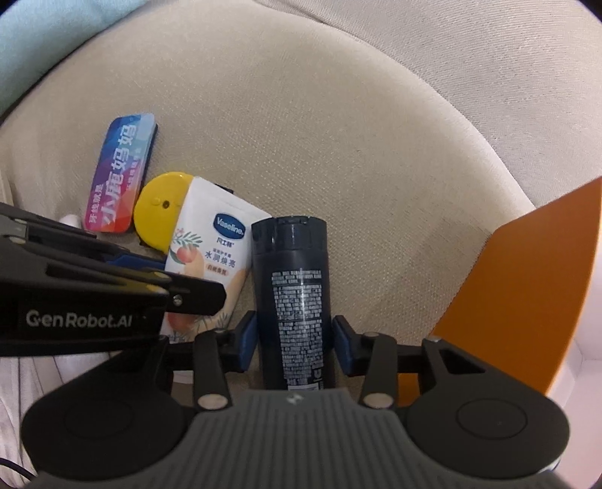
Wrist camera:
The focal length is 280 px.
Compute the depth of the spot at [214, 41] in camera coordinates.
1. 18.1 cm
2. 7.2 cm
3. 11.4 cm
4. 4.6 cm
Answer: 1. 18.1 cm
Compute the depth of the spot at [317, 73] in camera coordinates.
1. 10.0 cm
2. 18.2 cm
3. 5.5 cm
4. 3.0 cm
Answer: 2. 18.2 cm
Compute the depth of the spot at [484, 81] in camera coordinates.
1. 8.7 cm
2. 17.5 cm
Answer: 2. 17.5 cm
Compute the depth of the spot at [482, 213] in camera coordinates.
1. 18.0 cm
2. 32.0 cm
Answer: 1. 18.0 cm
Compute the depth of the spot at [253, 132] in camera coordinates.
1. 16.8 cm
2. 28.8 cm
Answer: 1. 16.8 cm
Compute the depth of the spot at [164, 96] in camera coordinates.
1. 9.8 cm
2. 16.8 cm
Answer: 2. 16.8 cm
